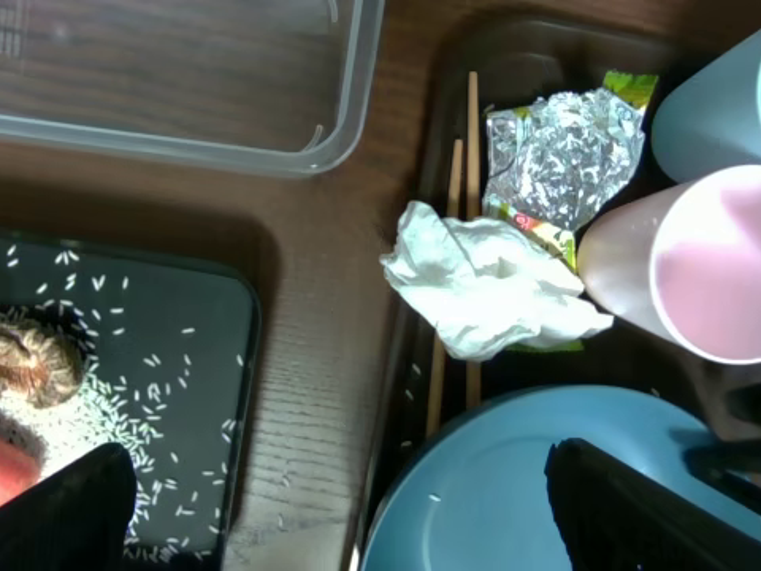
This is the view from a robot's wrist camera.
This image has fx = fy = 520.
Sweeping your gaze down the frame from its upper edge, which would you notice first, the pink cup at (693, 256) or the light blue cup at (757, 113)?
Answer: the light blue cup
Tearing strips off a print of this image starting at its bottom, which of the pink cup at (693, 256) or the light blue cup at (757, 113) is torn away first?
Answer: the pink cup
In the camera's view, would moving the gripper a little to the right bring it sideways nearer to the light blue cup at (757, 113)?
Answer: yes
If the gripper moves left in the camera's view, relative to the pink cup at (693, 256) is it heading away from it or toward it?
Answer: away from it
